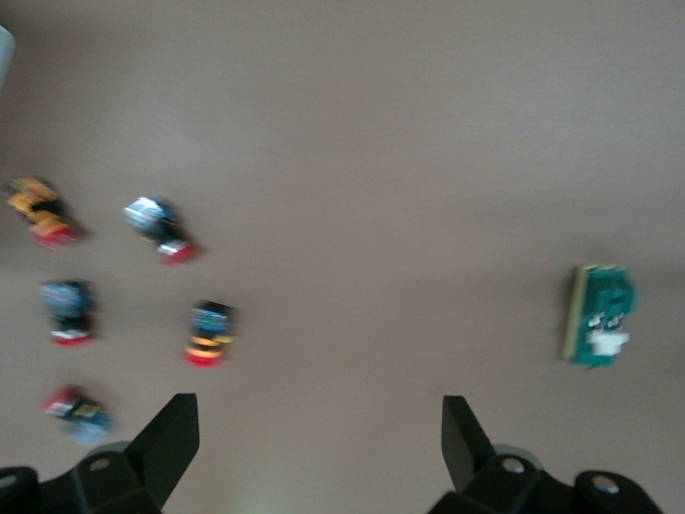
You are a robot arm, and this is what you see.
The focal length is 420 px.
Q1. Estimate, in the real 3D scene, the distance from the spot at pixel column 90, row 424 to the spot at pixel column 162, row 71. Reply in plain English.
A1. The Euclidean distance from the spot at pixel column 90, row 424 to the spot at pixel column 162, row 71 measures 17.7 inches.

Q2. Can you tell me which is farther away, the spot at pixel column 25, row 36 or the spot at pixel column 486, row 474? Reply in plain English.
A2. Between the spot at pixel column 25, row 36 and the spot at pixel column 486, row 474, the one lying at greater depth is the spot at pixel column 25, row 36.

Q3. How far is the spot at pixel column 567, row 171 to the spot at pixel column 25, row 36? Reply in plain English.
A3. As the crow flies, the spot at pixel column 567, row 171 to the spot at pixel column 25, row 36 is 24.7 inches.

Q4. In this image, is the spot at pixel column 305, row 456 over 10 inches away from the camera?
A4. yes

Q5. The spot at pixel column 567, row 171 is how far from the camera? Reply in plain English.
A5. The spot at pixel column 567, row 171 is at a depth of 18.9 inches.

